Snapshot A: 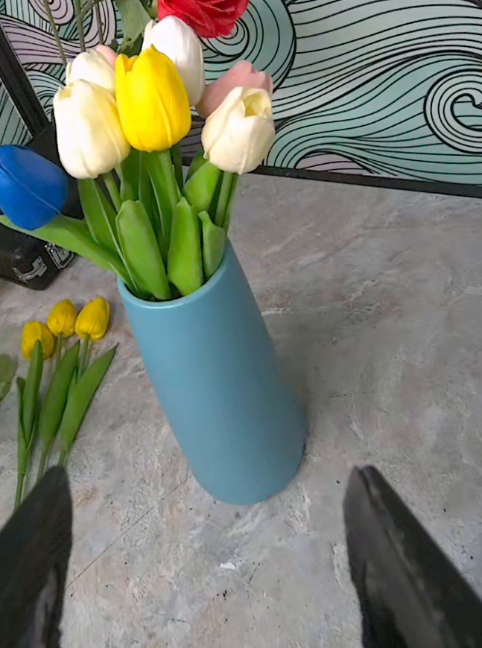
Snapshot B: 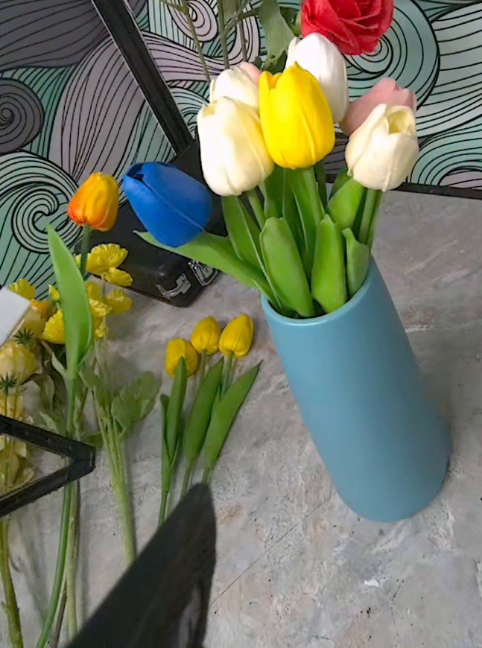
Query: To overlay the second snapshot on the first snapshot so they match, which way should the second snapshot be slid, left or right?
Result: left
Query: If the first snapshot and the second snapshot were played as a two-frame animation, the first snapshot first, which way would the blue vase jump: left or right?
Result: right
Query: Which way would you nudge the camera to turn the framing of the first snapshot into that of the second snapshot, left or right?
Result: left
